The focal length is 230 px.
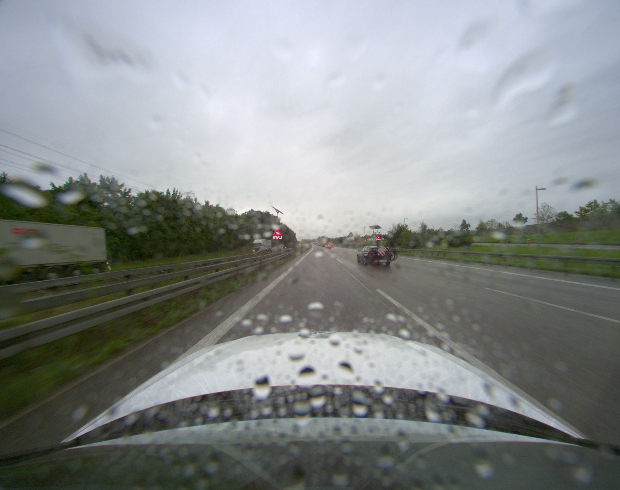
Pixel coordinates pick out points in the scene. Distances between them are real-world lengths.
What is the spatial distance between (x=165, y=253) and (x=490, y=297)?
4610cm

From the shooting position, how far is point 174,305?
222 inches

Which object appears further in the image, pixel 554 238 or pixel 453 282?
pixel 554 238

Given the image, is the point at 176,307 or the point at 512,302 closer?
the point at 176,307

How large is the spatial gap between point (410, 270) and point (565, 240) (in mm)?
30858

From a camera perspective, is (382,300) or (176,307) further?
(382,300)

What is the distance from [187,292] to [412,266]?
47.5ft

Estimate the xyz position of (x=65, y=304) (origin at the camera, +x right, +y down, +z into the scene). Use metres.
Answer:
(-3.50, 0.85, 3.26)

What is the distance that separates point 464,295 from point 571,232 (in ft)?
157

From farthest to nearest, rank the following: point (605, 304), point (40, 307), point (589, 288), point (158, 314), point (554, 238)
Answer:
point (554, 238) > point (589, 288) > point (605, 304) > point (158, 314) > point (40, 307)

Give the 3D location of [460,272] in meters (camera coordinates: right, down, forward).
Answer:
(7.80, 1.49, 12.36)

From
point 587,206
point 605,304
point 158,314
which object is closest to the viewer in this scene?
point 158,314

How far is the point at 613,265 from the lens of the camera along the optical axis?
1062cm

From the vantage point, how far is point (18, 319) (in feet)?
8.36

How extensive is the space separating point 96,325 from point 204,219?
58490 millimetres

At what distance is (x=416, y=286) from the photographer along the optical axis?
27.7ft

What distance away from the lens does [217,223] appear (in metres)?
64.7

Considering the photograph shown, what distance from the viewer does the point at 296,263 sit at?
66.9ft

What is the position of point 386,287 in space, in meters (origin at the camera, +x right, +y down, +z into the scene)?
(2.59, 1.55, 8.34)

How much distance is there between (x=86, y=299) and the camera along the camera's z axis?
11.5 ft

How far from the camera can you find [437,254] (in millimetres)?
26540

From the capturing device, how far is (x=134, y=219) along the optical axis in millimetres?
37457

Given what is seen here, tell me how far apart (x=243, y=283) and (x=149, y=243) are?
116 ft
